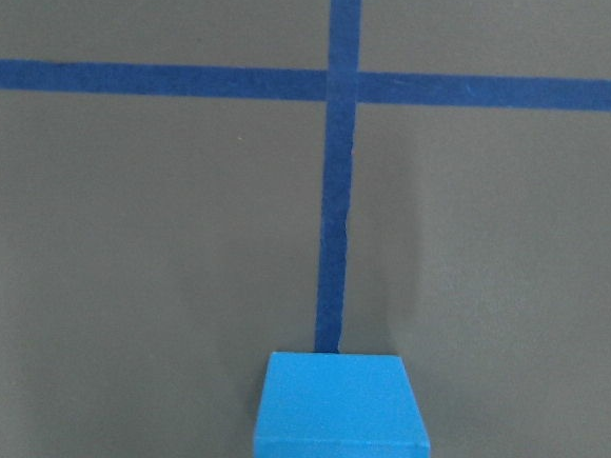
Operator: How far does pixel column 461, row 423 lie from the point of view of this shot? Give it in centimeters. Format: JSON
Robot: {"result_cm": 19.1}
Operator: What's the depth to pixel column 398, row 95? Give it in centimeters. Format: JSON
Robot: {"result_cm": 16.2}
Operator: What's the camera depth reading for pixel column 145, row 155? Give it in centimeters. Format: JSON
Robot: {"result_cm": 16.7}
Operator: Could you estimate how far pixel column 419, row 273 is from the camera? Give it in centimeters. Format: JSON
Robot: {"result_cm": 17.6}
